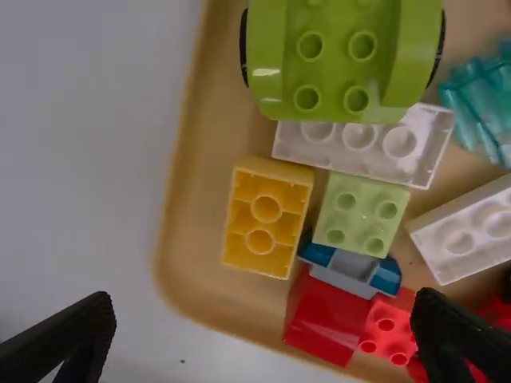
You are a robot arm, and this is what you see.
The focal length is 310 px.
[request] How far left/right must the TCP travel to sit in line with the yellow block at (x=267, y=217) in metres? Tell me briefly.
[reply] Best guess: 0.002 m to the right.
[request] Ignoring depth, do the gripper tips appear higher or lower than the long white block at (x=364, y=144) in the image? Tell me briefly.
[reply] In the image, the gripper tips appear lower than the long white block at (x=364, y=144).
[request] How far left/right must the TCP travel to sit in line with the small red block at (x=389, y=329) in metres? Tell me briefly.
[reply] Best guess: 0.063 m to the right.
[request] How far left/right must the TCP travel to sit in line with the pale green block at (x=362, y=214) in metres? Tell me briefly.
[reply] Best guess: 0.043 m to the right.
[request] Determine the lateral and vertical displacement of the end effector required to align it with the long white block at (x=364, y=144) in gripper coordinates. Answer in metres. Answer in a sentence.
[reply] Shift 0.042 m to the right and 0.034 m up.
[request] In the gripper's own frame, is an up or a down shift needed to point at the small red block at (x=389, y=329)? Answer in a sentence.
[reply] For pointing at the small red block at (x=389, y=329), the required vertical shift in the end effector's frame is down.
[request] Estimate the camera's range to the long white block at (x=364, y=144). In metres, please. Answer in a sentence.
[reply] I'd say 0.130 m.
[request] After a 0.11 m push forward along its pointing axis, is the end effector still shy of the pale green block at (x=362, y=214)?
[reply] no
